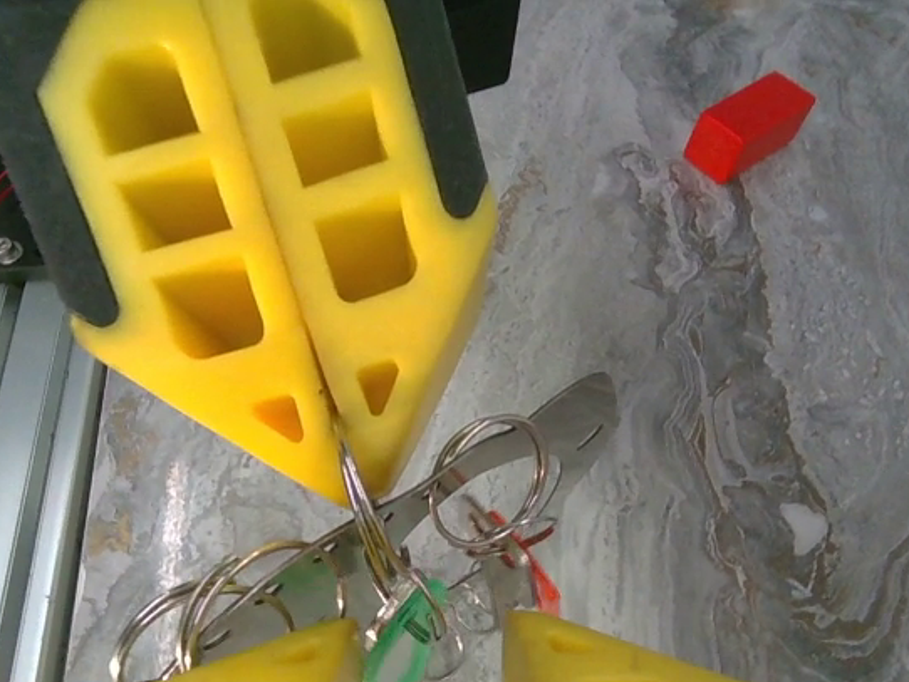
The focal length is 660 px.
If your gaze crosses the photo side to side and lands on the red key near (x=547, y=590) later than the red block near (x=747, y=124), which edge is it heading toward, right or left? Left.
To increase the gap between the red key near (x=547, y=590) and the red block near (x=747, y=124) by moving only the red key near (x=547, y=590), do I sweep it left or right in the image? Left.
